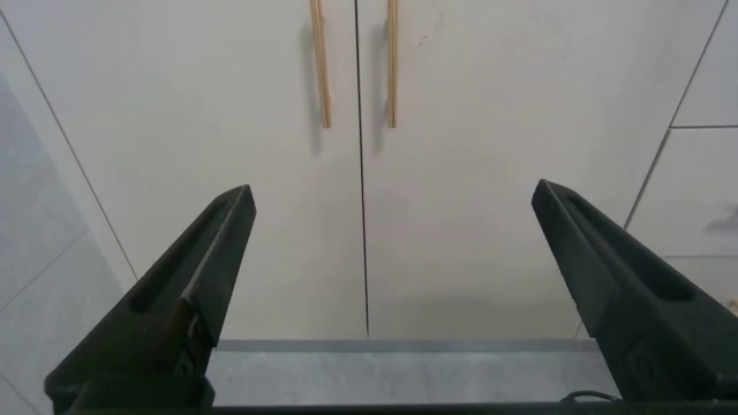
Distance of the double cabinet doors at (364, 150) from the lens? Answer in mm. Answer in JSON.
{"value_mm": 481}
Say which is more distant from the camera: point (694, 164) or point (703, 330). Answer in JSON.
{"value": "point (694, 164)"}
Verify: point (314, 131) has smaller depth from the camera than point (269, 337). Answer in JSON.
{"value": true}
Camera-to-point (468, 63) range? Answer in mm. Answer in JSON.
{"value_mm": 417}
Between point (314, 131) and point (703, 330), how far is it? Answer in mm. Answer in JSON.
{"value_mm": 438}
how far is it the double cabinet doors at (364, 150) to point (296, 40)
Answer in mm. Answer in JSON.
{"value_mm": 151}
